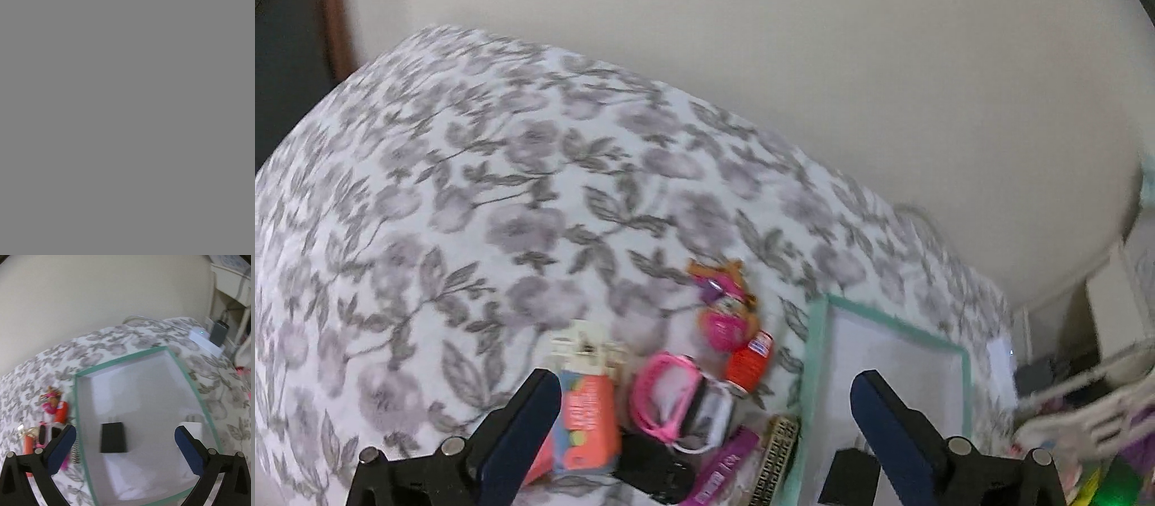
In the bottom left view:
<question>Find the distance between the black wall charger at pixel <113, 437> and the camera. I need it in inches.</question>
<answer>6.7 in or so.</answer>
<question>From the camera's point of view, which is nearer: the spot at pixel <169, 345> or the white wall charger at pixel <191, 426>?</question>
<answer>The white wall charger at pixel <191, 426> is closest.</answer>
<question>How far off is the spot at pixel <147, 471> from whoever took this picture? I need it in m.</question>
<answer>Estimated at 0.152 m.</answer>
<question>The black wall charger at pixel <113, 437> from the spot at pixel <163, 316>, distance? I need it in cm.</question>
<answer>Just about 46.7 cm.</answer>
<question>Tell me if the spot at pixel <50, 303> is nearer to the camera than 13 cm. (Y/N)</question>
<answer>N.</answer>
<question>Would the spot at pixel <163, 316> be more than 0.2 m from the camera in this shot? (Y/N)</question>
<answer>Y.</answer>
